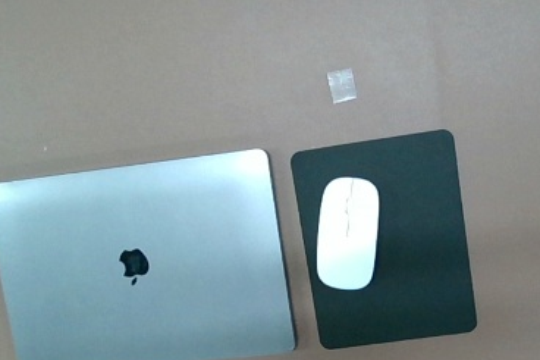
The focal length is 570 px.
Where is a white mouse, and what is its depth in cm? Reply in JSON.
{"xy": [348, 222], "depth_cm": 55.8}
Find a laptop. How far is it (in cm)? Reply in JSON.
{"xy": [137, 266], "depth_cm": 58.9}
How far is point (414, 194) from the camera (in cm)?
56.9
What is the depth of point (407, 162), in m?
0.56
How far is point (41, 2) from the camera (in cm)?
56.8
